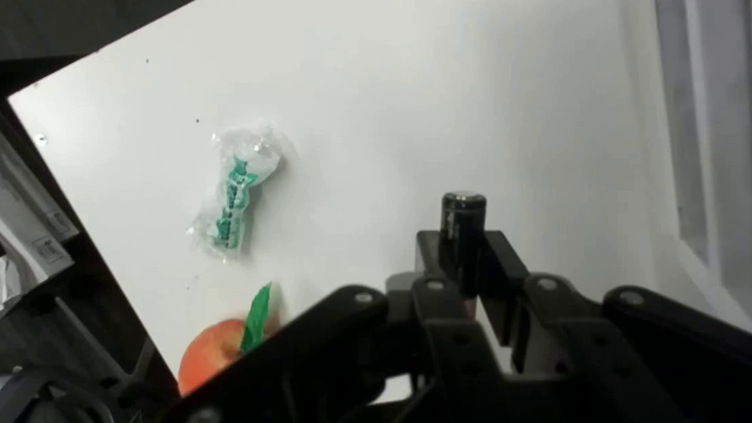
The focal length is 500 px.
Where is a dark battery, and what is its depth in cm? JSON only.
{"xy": [463, 205], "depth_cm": 15.4}
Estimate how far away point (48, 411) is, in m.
0.881
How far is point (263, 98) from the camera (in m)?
0.293
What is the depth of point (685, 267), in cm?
27.1
